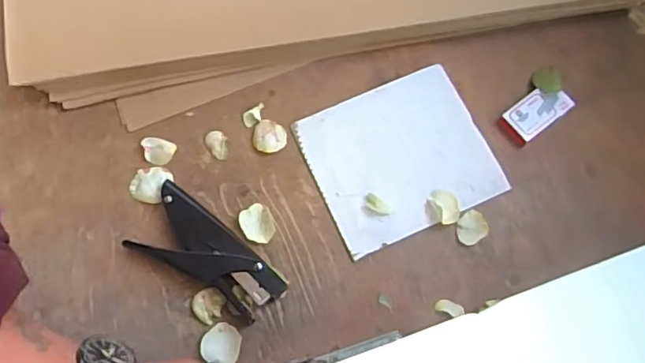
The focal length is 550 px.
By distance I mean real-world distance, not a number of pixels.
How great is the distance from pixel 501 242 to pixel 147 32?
1.325 ft

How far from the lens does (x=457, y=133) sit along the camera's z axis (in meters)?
0.570

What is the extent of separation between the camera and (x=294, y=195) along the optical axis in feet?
1.817

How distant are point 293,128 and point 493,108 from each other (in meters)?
0.209

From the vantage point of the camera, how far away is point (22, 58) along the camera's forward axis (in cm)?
53.4

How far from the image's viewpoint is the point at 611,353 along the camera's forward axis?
13.41 inches

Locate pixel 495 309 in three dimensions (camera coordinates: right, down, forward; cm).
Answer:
(10.0, 7.4, 32.1)

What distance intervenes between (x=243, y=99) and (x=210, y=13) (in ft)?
0.299

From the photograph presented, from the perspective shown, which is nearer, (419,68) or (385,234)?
(385,234)

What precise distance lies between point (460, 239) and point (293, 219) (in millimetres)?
164

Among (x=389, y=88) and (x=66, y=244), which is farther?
(x=389, y=88)

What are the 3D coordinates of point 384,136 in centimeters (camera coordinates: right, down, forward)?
(6.3, -4.6, 56.6)

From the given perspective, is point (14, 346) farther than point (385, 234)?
No

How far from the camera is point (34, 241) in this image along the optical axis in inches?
20.95

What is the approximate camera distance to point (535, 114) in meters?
0.565

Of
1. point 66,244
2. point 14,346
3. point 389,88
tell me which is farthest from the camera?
point 389,88

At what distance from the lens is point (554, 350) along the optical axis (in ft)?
1.078

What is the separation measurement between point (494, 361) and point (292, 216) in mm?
276

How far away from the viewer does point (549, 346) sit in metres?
0.329

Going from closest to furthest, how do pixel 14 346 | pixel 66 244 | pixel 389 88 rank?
pixel 14 346 → pixel 66 244 → pixel 389 88

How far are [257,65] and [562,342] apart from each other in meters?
0.391

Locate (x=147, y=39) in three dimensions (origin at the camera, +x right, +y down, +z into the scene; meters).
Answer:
(-0.173, -0.141, 0.548)

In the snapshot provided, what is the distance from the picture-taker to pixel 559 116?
0.568m
